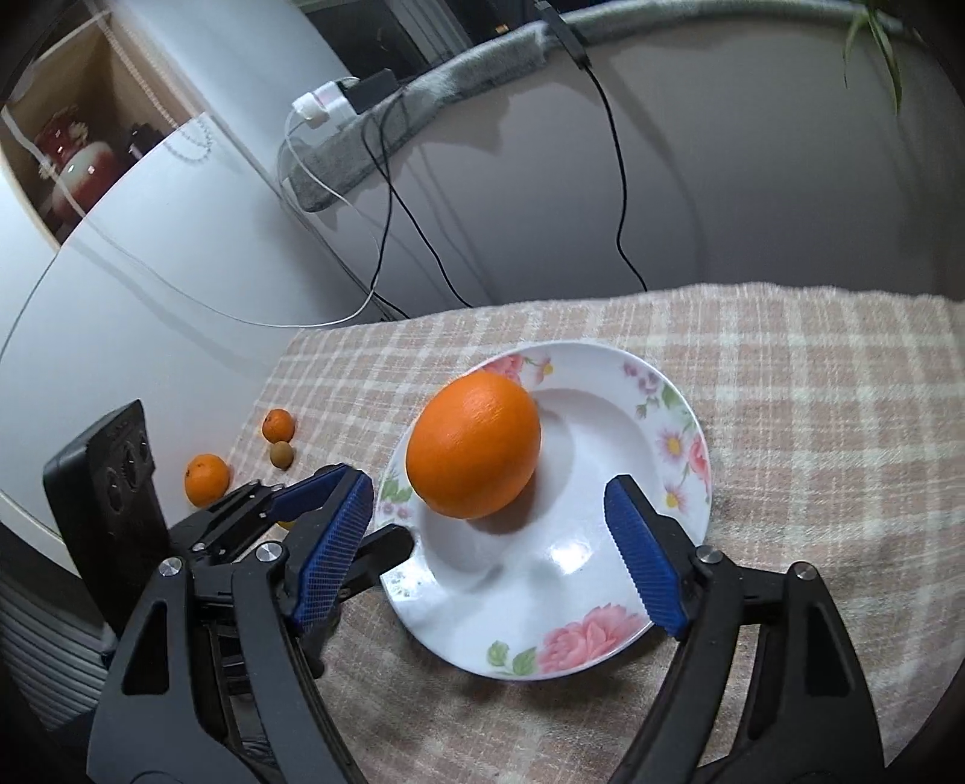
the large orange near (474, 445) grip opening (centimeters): 7.4
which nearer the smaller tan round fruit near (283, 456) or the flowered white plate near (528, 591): flowered white plate
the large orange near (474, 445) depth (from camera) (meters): 0.164
